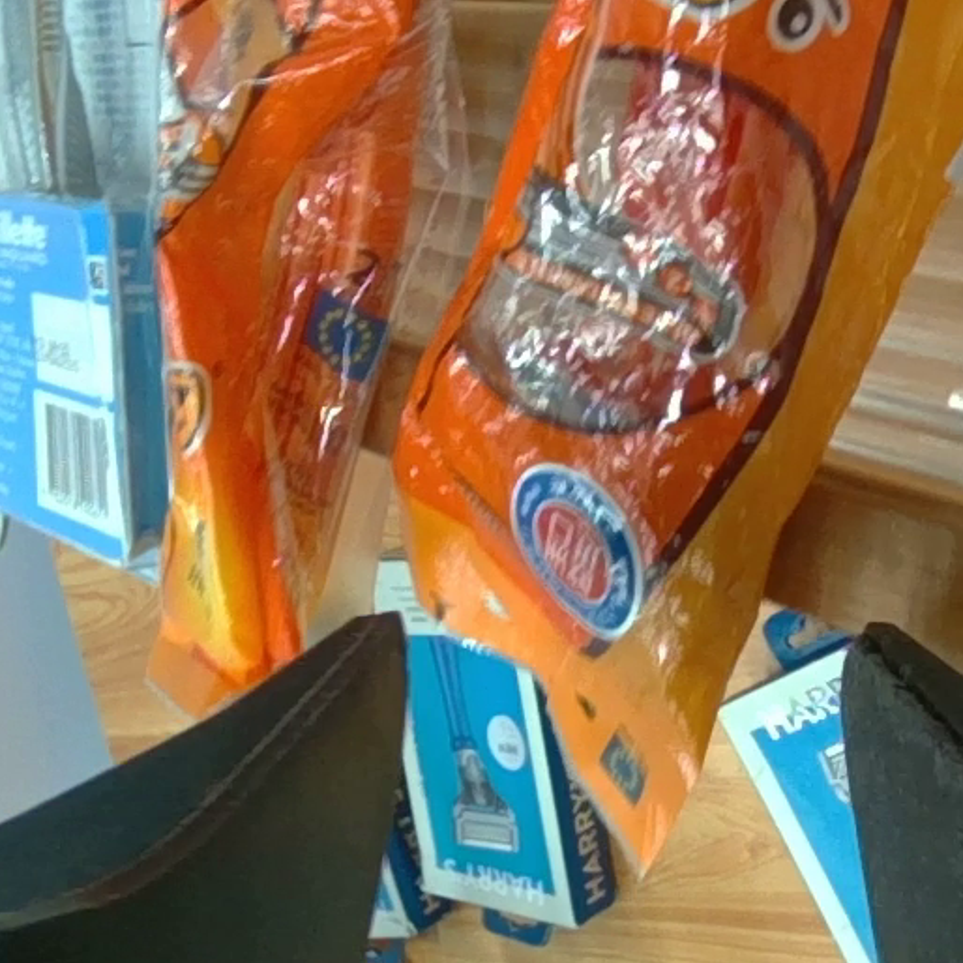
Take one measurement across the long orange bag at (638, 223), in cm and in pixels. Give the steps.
Real span ≈ 4.8 cm
Edge pixels: (504, 159), (876, 337)
Span in pixels = sqrt((876 - 504)^2 + (337 - 159)^2) = 412 px
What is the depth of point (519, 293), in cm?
14.9
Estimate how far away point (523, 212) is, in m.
0.14
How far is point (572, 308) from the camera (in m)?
0.14
